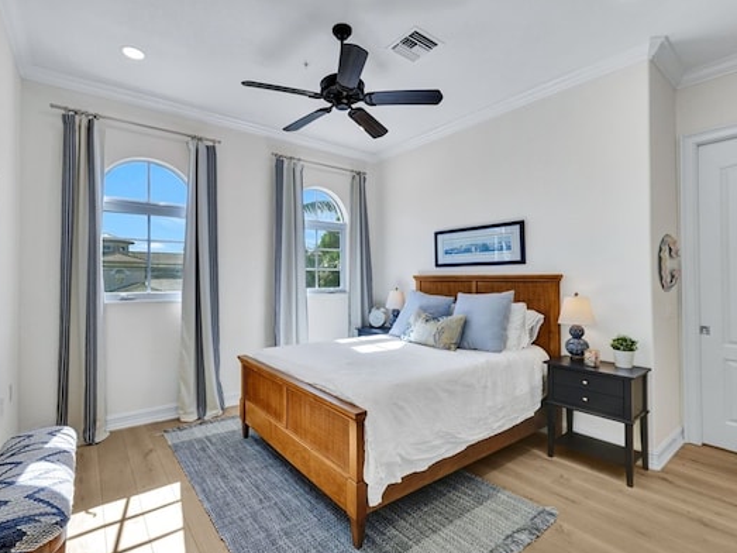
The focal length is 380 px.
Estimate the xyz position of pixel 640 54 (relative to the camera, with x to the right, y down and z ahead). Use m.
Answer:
(1.93, -1.58, 2.82)

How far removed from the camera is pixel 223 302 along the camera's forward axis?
387 cm

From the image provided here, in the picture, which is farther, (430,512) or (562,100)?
(562,100)

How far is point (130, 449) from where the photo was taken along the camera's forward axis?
9.65 ft

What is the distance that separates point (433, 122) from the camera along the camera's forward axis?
4.11 m

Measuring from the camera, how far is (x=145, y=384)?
344 cm

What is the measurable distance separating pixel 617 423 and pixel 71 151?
4759mm

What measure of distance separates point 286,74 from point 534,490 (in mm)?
3460

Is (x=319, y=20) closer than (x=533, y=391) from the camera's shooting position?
Yes

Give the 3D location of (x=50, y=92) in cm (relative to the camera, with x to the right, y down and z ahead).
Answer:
(-256, -148, 299)

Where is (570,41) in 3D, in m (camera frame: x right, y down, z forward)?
(1.40, -1.63, 2.74)

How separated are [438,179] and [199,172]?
8.34 ft

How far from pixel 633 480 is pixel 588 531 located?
2.48 ft

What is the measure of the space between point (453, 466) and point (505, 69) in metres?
2.94

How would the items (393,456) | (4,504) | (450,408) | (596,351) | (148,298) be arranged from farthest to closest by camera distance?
1. (148,298)
2. (596,351)
3. (450,408)
4. (393,456)
5. (4,504)

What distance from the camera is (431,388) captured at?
2270mm

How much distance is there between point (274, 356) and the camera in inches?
115

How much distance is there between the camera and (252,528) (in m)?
2.04

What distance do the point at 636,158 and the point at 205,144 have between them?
3.66 metres

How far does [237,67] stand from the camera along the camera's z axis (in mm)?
2929

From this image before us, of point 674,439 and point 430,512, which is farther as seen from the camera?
point 674,439

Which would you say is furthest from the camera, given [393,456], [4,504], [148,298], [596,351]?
[148,298]

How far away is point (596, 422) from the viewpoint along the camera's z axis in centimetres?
305
